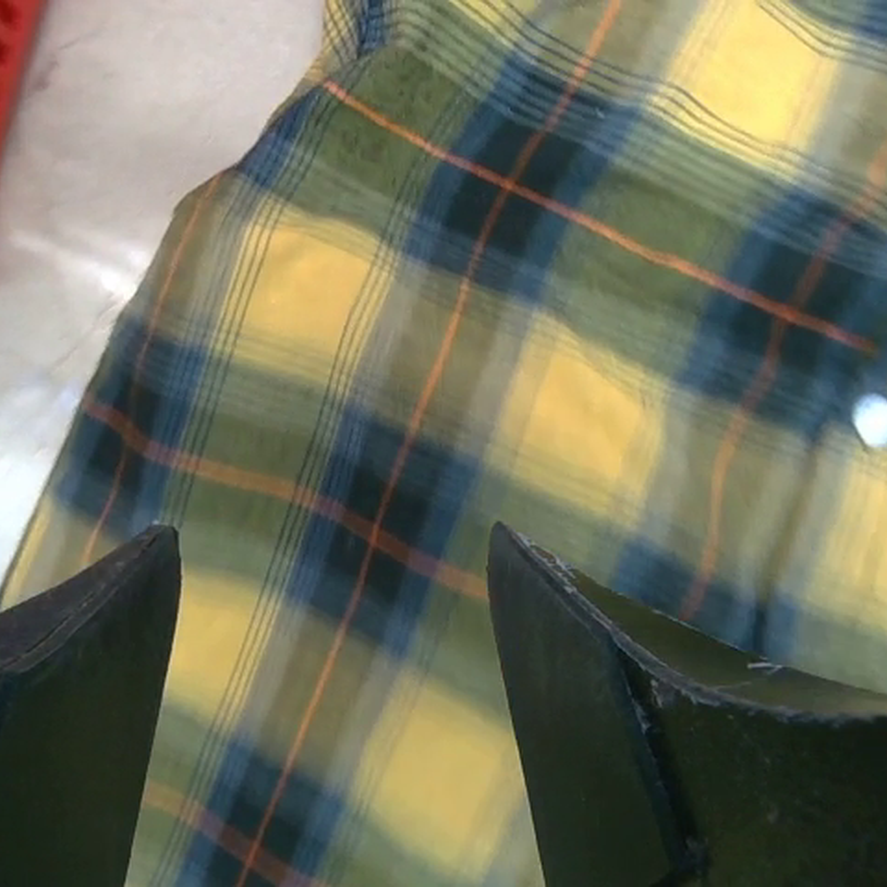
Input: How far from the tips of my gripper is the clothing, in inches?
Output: 5.4
